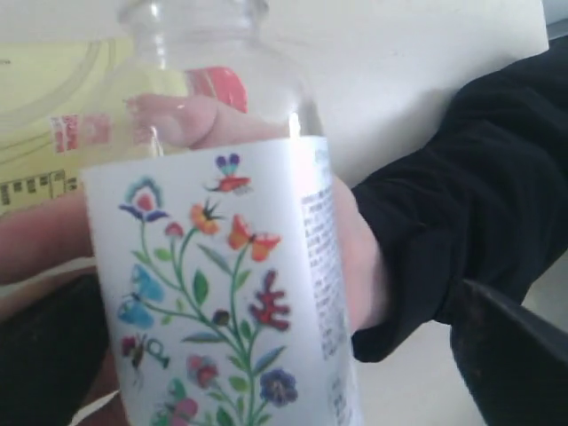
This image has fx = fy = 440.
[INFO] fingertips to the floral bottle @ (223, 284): 0.034 meters
